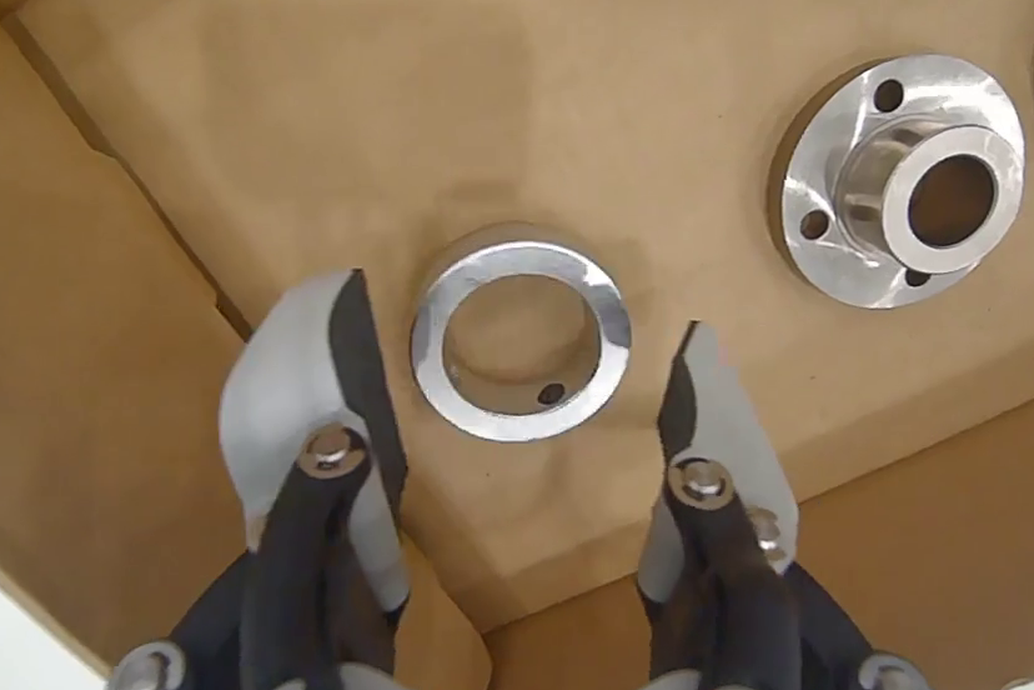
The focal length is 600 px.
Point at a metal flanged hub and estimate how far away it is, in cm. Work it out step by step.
Pixel: (902, 181)
Edges: (805, 277), (999, 84)
Size in the image = sqrt((999 - 805)**2 + (277 - 84)**2) = 274 px
Real size ~ 5.7 cm
Distance = focal length * real size / size in the image = 600 * 5.7 / 274 = 12.5 cm
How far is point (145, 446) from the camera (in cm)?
11.5
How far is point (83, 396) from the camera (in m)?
0.108
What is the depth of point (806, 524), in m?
0.168
